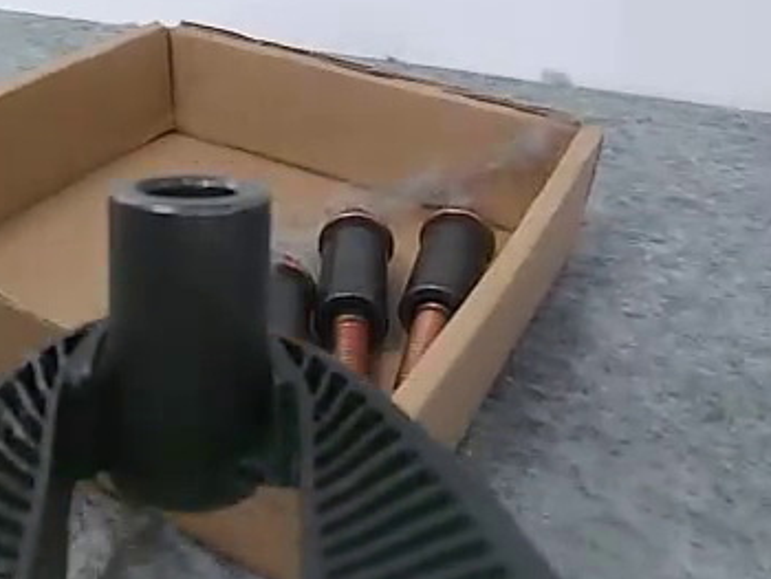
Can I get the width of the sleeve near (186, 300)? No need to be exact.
2 centimeters.

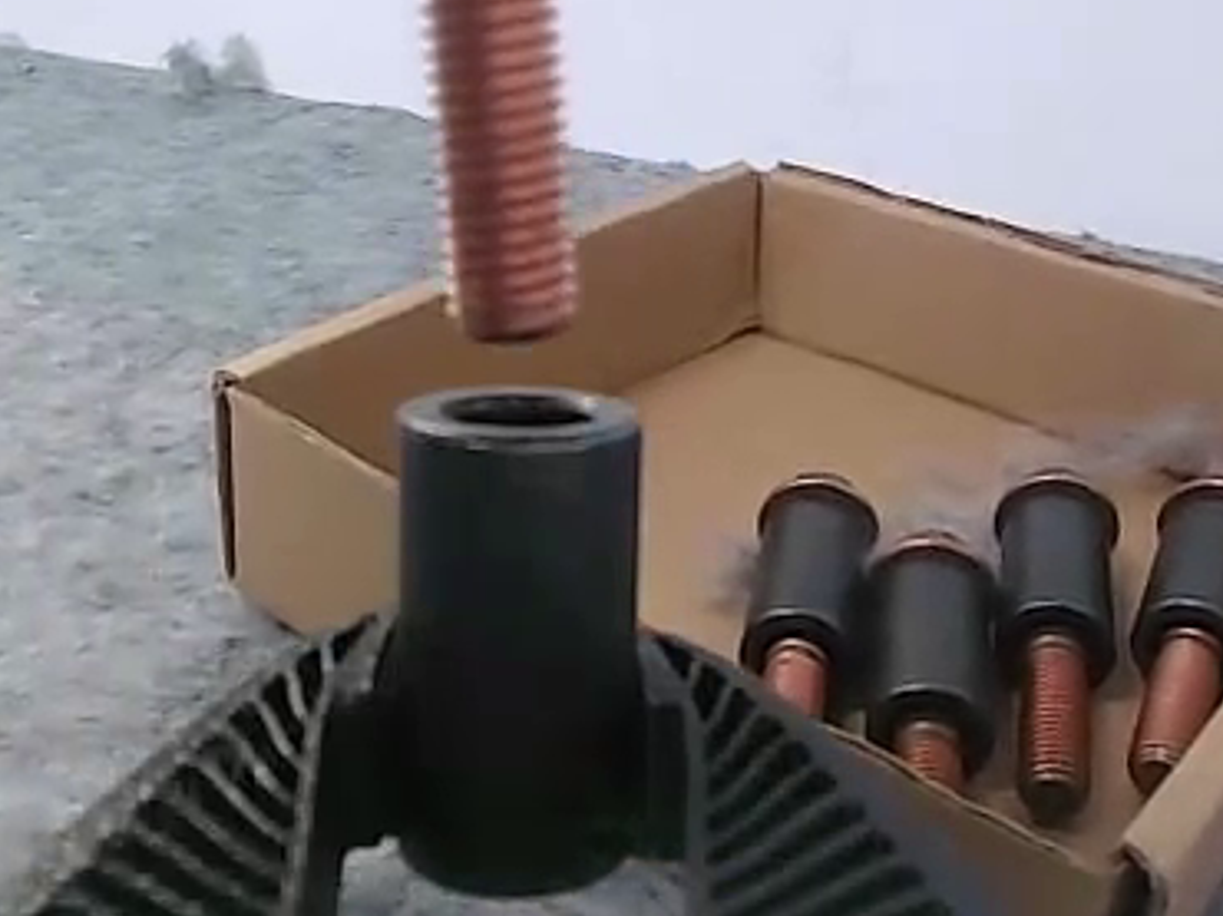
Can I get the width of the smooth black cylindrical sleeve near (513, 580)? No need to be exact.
2 centimeters.

